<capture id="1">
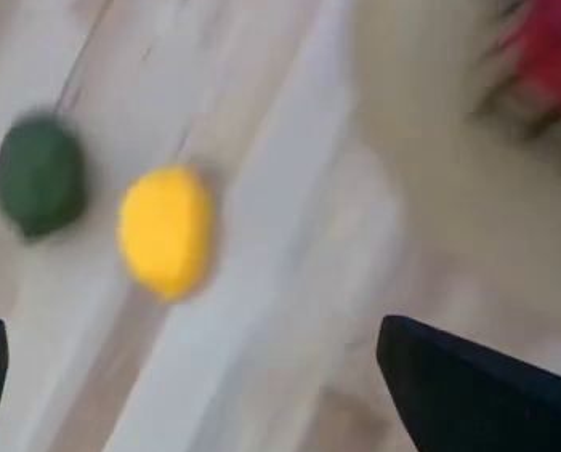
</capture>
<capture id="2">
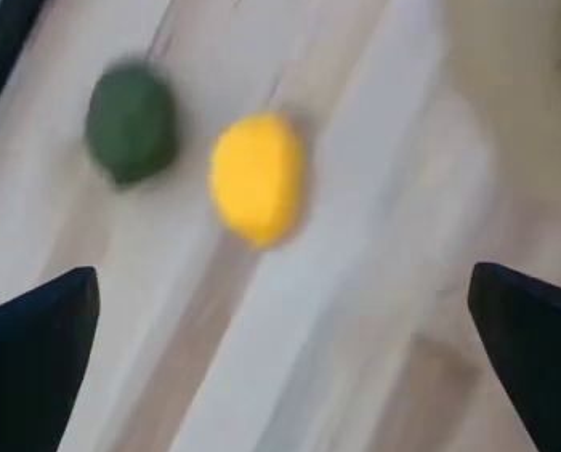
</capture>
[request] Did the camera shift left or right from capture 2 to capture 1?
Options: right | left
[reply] right
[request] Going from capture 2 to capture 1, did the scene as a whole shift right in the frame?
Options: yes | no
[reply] no
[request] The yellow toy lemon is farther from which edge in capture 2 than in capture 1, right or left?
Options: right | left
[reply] left
